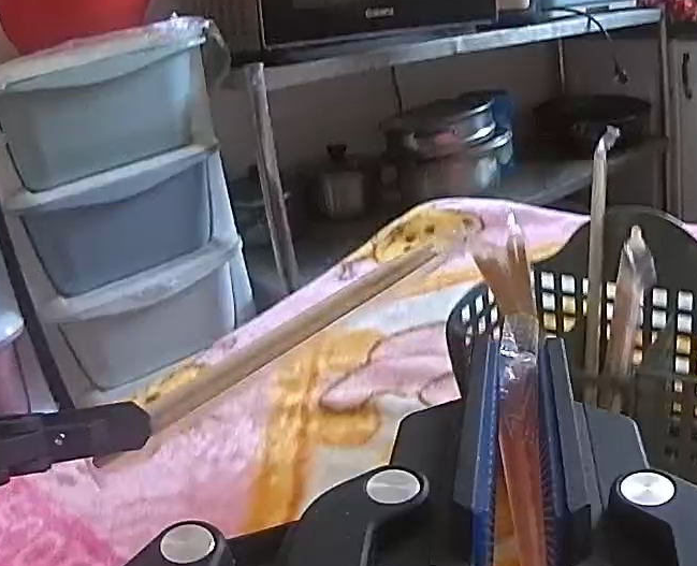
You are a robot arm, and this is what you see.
the microwave shelf located at (436, 48) depth estimate: 107.5 cm
distance camera to the basket located at (682, 350): 35.1 cm
distance camera to pixel (592, 393): 32.3 cm
pixel (91, 514) range from camera: 43.5 cm
pixel (650, 204) z-depth: 170.6 cm
further back: pixel (278, 373) or pixel (232, 273): pixel (232, 273)
range to pixel (510, 19): 121.3 cm
pixel (618, 39) depth estimate: 160.6 cm
